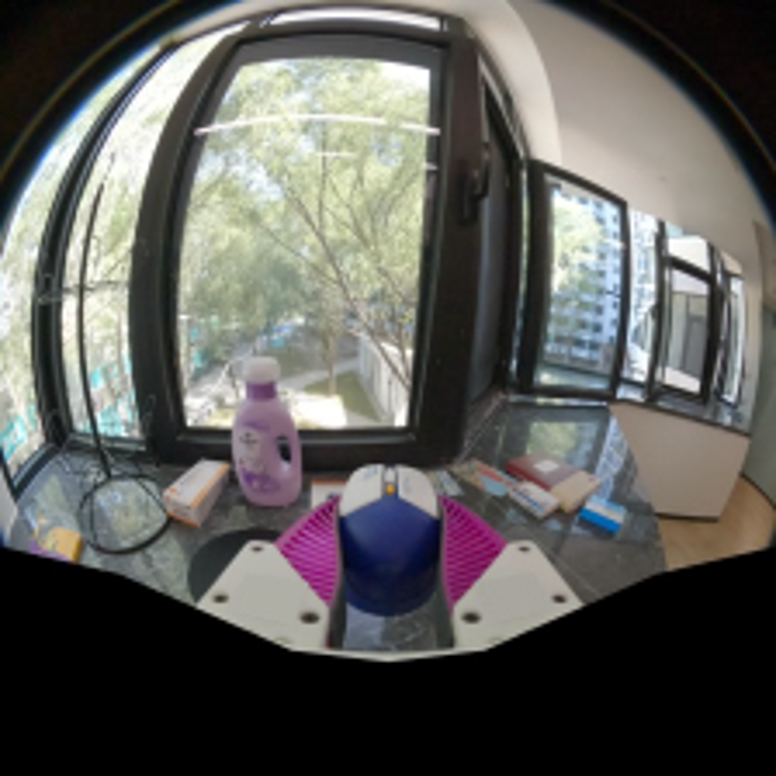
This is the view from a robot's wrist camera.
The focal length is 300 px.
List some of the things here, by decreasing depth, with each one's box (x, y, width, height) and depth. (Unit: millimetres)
1. small blue box: [579, 495, 48, 39]; 472 mm
2. purple detergent bottle: [232, 357, 69, 149]; 462 mm
3. orange and white box: [163, 461, 66, 66]; 426 mm
4. black round mat: [187, 527, 94, 76]; 329 mm

